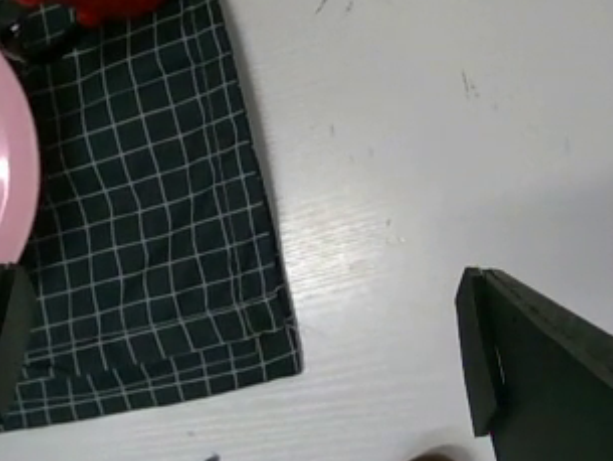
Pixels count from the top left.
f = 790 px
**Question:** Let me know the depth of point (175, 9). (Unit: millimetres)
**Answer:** about 417 mm

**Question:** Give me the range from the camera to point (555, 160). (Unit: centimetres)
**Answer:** about 37.6 cm

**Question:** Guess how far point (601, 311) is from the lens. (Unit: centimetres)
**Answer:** about 37.3 cm

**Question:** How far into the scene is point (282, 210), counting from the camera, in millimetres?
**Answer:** about 413 mm

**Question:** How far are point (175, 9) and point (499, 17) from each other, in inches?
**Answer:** about 6.6 in

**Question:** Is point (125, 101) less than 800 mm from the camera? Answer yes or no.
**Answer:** yes

